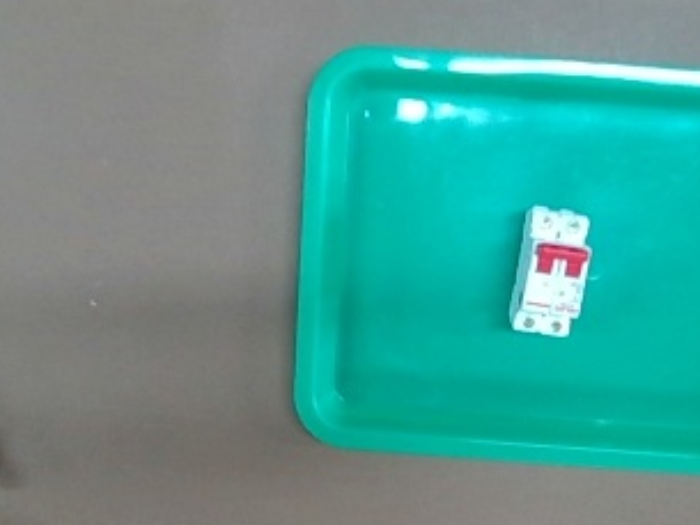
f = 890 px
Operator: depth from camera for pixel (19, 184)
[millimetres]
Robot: Around 622 millimetres.
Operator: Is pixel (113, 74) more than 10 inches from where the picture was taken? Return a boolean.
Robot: True
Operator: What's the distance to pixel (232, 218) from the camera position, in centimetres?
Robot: Around 61.1 centimetres.
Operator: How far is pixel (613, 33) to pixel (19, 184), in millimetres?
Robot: Around 409 millimetres.
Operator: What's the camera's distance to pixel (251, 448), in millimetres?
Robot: Around 628 millimetres.
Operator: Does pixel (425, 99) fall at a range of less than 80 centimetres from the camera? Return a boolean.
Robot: True
